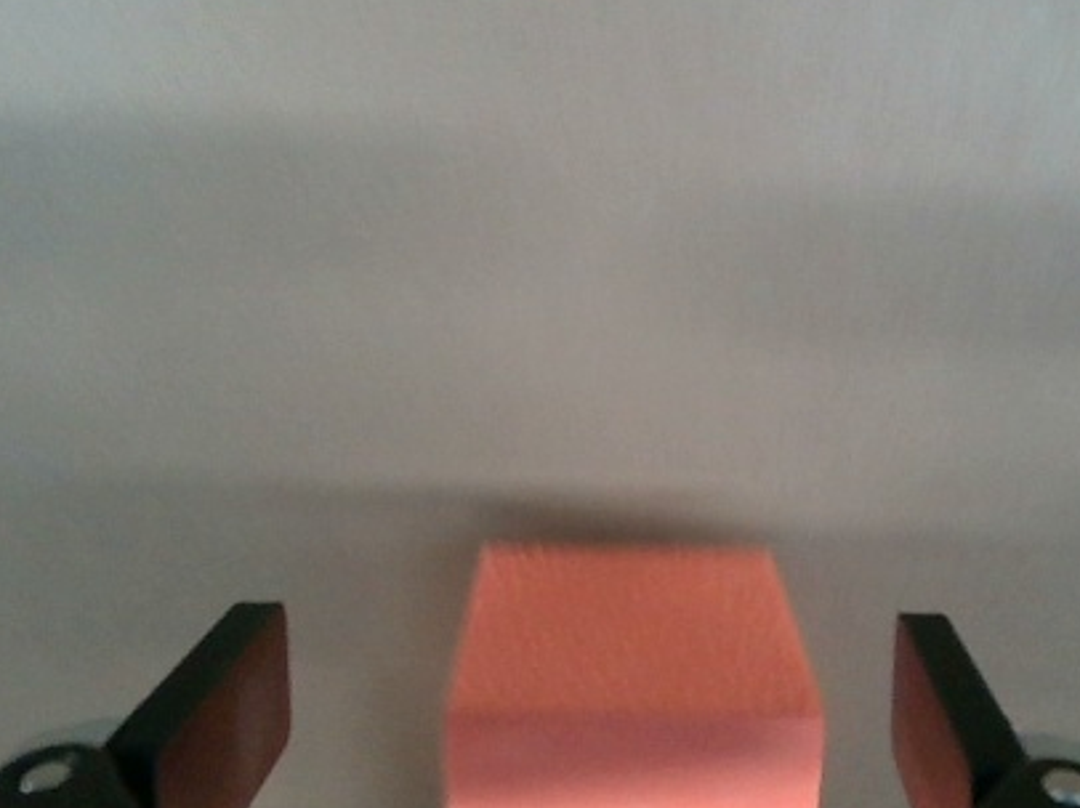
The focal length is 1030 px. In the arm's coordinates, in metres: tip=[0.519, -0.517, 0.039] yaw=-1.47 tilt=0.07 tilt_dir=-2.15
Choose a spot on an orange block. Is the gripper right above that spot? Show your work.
Orange block: pixel (637, 716)
Where the gripper would land: (592, 664)
Offset right in the image ≈ 0.006 m
Offset up in the image ≈ -0.002 m
Image right, in the arm's axes = (cos(yaw), sin(yaw)) = (cos(-1.47), sin(-1.47)) = (0.101, -0.995)
Image up, in the arm's axes = (-sin(yaw), cos(yaw)) = (0.995, 0.101)
Move = offset right * image right + offset up * image up = 0.006 * (0.101, -0.995) + (-0.002) * (0.995, 0.101) = (-0.001, -0.006) m
Goal = tip + move = (0.519, -0.517) + (-0.001, -0.006) = (0.518, -0.523) m
Length of the move = sqrt((-0.001)^2 + (-0.006)^2) = 0.006 m
Lined up (within 0.02 m)? 0.006 < 0.02, so yes
